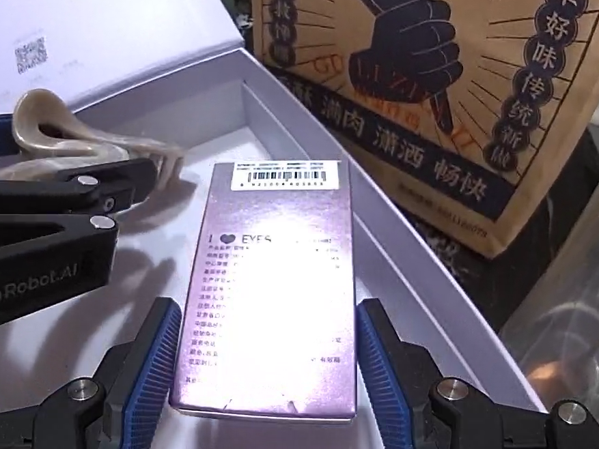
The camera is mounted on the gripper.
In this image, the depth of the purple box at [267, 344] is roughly 109 millimeters.
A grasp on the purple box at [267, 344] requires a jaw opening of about 48 millimeters.
